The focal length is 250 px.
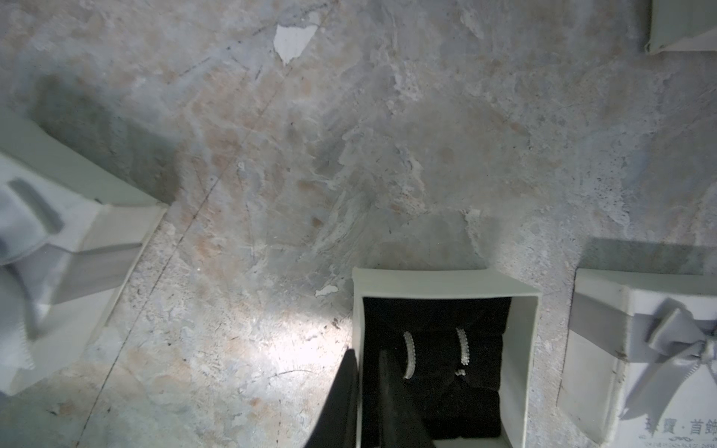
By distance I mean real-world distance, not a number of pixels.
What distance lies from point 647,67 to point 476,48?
0.091m

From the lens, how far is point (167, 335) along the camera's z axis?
12.5cm

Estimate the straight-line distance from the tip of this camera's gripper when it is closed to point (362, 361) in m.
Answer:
0.008

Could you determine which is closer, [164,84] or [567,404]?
[164,84]

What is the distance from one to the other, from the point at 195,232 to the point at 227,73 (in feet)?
0.235

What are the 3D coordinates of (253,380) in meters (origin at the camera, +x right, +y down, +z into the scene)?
(-0.057, 0.076, 0.129)

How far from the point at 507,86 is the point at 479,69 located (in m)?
0.016

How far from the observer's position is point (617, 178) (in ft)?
0.434

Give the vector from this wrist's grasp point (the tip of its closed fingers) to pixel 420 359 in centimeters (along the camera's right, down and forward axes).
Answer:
(2.3, 0.3, 1.0)

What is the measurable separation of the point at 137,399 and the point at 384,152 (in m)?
0.170

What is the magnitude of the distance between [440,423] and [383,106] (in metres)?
0.135

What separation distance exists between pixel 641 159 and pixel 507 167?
73 millimetres

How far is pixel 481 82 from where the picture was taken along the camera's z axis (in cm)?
12.4

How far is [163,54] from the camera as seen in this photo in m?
0.115

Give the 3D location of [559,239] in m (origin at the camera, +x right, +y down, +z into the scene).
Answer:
(0.103, 0.009, 0.133)

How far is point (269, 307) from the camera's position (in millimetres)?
127

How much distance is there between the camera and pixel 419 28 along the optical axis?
121 mm

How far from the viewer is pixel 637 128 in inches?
5.14

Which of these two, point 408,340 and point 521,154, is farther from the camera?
point 521,154

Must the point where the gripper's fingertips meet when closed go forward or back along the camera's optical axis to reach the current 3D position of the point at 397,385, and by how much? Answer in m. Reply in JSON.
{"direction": "back", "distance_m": 0.021}

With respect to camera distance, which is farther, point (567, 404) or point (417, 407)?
point (567, 404)

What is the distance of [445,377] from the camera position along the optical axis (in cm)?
10.7

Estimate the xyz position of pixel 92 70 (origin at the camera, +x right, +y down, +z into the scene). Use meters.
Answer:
(-0.123, -0.064, 0.114)

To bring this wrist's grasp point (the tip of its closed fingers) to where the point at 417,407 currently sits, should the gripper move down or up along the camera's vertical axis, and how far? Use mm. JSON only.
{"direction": "down", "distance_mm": 22}

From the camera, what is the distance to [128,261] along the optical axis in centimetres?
10.7
